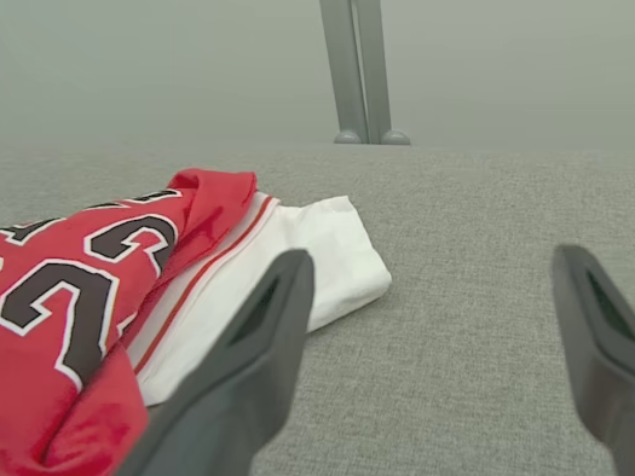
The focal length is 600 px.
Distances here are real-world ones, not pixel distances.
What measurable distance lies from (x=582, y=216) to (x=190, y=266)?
0.221 metres

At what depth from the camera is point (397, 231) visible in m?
0.345

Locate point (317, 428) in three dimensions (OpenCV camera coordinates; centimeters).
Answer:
(0.1, 7.4, 23.9)

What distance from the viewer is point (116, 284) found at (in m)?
0.272

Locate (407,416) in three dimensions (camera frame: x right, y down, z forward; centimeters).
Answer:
(3.6, 7.0, 23.6)

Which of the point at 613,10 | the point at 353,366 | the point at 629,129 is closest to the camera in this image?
the point at 353,366

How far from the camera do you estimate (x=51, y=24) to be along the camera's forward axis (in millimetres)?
873

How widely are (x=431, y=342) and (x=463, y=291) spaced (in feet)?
0.125

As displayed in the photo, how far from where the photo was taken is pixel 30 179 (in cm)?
48.8

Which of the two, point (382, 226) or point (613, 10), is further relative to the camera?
point (613, 10)

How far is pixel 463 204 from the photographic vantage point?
1.190 ft

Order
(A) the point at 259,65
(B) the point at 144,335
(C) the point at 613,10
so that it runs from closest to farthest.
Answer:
(B) the point at 144,335 < (C) the point at 613,10 < (A) the point at 259,65

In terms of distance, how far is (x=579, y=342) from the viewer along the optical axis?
3.38 inches

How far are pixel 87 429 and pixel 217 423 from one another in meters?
0.163

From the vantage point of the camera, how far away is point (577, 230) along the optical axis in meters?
0.320

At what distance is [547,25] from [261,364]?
69.7 cm

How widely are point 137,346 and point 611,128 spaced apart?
0.645 meters

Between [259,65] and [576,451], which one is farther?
[259,65]

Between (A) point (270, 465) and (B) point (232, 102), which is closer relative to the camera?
(A) point (270, 465)

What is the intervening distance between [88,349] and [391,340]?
0.402 ft

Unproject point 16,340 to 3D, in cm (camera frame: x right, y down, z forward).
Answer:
(-11.6, 4.0, 25.3)

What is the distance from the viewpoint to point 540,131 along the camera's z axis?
74.0 centimetres

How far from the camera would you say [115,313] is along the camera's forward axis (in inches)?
10.29
